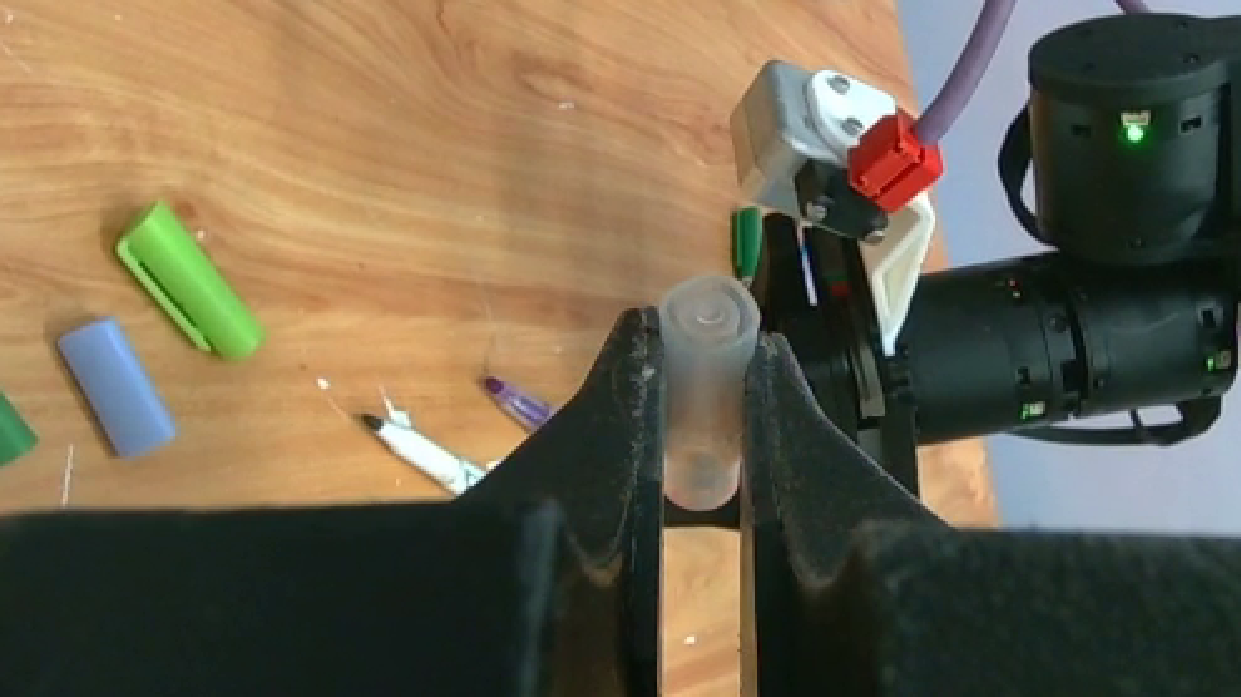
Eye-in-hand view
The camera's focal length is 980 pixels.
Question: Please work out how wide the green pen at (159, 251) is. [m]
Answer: About 0.015m

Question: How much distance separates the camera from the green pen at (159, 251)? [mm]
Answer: About 225mm

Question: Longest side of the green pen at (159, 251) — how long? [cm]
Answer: About 4.0cm

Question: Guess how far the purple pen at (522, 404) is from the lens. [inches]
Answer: About 12.7in

